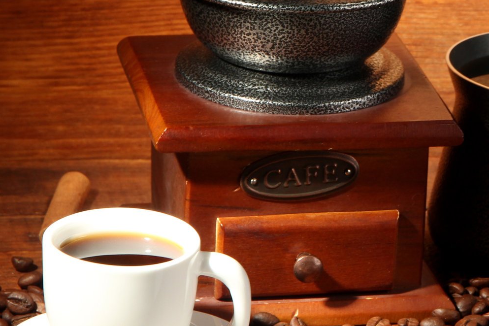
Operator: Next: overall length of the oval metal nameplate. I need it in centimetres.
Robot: 5.0 centimeters
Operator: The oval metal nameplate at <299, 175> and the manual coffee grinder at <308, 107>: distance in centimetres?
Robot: 2.9 centimeters
